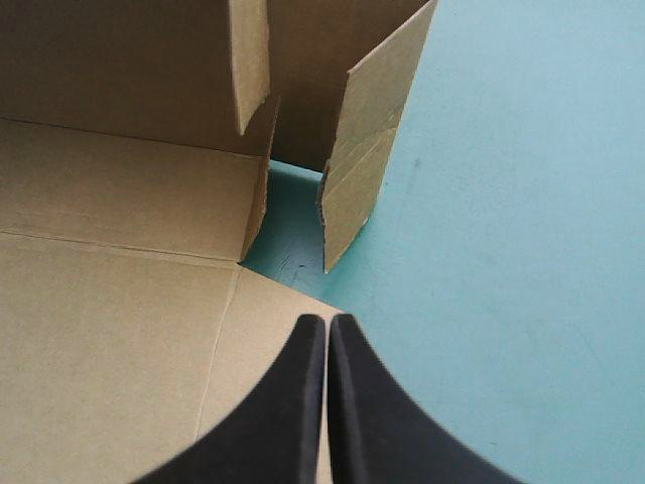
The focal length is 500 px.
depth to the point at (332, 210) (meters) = 0.30
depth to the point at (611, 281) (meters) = 0.40
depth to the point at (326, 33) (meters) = 0.30
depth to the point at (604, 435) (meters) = 0.34
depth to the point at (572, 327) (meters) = 0.37
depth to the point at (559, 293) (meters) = 0.39
